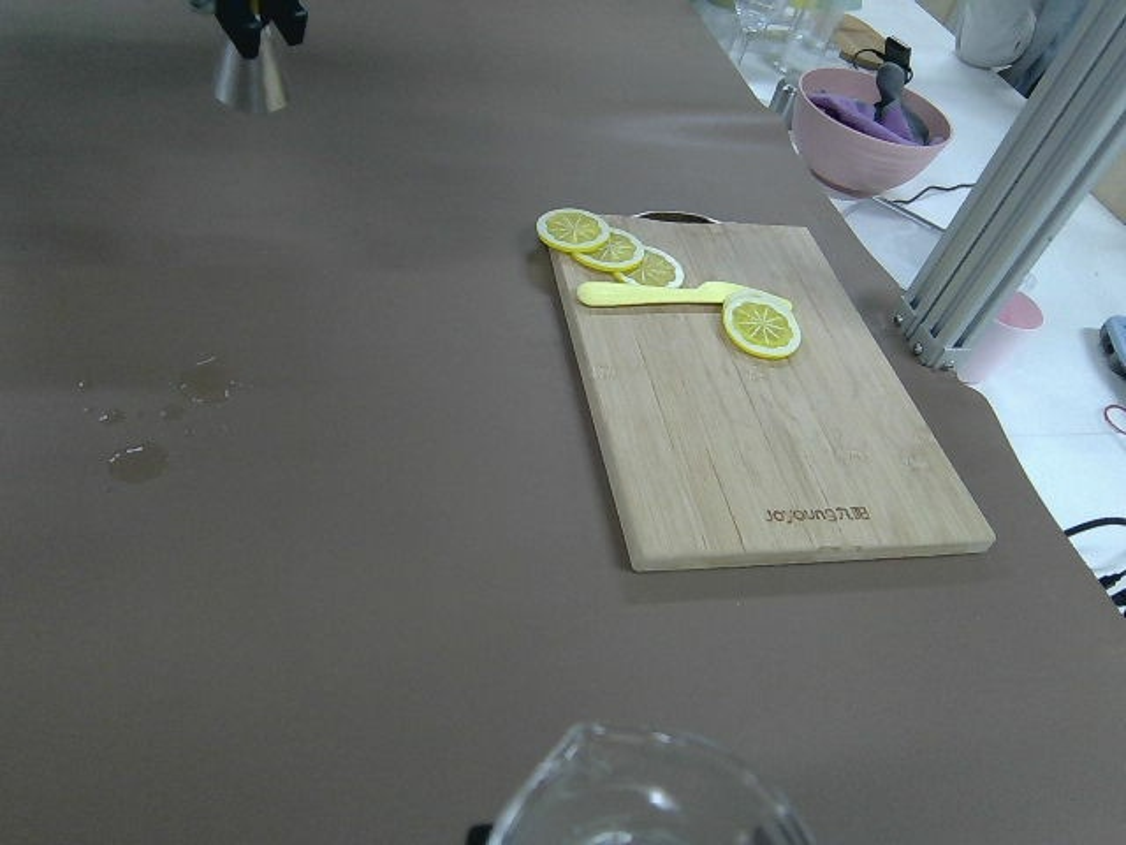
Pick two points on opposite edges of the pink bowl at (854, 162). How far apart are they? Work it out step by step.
Real span ≈ 17.1 cm
Edges: (795, 106), (928, 163)
Apparent span = √((928 - 795)² + (163 - 106)²) = 145 px
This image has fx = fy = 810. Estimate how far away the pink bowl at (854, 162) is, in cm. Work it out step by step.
Distance = focal length · real span / apparent span = 810 · 17.1 / 145 = 95.5 cm
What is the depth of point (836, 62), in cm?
126.9
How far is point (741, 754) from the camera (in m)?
0.401
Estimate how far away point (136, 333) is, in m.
0.508
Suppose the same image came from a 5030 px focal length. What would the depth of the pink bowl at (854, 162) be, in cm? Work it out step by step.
Distance = focal length · real span / apparent span = 5030 · 17.1 / 145 = 593.2 cm
